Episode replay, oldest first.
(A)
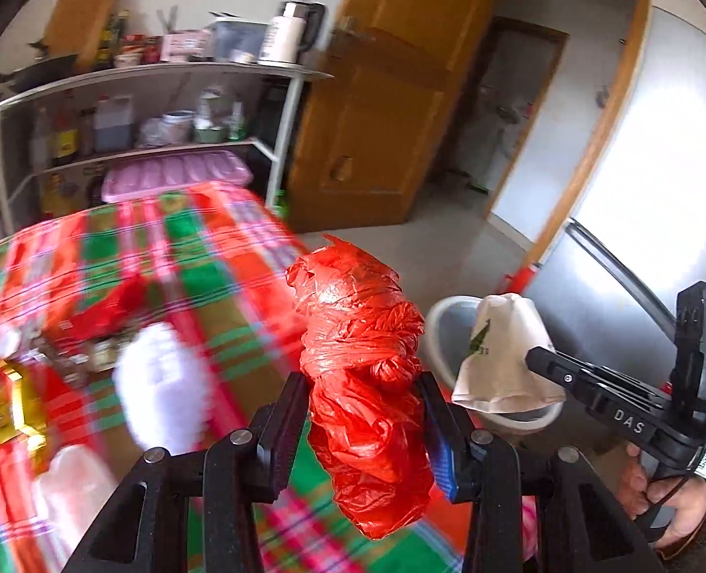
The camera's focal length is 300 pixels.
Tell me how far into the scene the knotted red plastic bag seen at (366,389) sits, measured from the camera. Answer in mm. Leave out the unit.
91
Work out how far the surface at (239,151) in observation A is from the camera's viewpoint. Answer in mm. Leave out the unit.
1192
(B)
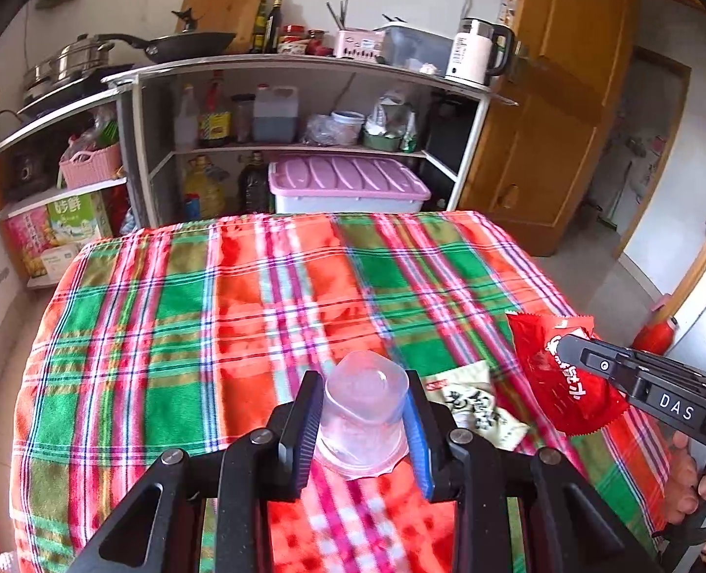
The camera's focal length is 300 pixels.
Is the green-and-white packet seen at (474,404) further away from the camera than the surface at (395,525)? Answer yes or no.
Yes.
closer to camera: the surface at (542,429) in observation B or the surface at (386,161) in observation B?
surface at (542,429) in observation B
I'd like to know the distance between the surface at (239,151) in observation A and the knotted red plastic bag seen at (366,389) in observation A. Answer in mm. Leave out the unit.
1375
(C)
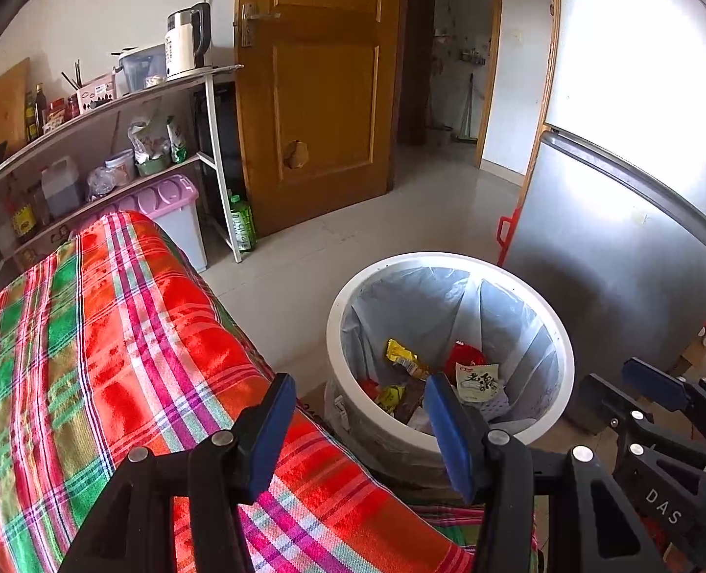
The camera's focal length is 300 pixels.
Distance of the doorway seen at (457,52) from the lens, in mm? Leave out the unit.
2452
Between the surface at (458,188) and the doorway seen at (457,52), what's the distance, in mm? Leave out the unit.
2137
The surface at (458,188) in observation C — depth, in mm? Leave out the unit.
1833
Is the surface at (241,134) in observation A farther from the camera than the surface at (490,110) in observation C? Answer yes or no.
No.
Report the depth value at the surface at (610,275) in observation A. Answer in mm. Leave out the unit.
518
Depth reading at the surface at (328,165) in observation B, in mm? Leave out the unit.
1048
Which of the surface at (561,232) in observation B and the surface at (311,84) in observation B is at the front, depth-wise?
surface at (311,84) in observation B
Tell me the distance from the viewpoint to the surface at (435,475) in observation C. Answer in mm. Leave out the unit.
208
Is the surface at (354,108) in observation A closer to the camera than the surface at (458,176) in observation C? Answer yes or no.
Yes.
